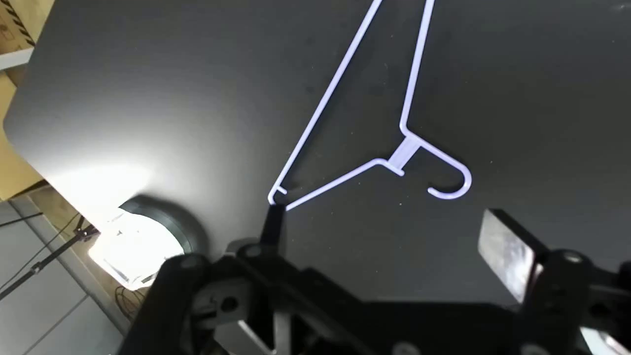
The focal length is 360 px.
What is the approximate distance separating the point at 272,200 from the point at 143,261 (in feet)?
1.182

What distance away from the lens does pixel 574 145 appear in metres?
0.365

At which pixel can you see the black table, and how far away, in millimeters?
(212,74), 463 millimeters

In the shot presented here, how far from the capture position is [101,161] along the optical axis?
636 mm

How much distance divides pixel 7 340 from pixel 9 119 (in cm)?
222.3

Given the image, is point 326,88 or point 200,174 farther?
point 200,174

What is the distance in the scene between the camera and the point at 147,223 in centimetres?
65.4

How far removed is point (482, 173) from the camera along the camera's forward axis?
1.352ft

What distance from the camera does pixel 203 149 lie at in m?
0.538

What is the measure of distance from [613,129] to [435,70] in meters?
0.176

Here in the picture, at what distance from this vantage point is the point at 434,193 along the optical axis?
446 millimetres

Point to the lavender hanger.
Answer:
[405, 151]

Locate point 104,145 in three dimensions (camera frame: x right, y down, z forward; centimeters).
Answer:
(-35.8, -5.7, 61.0)

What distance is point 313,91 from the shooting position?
0.429 m

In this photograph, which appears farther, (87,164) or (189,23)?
(87,164)

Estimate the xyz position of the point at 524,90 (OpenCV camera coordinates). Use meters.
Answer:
(0.203, -0.087, 0.353)

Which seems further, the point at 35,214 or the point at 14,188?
the point at 35,214

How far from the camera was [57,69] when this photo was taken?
0.550 metres

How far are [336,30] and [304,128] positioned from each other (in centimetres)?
12.7
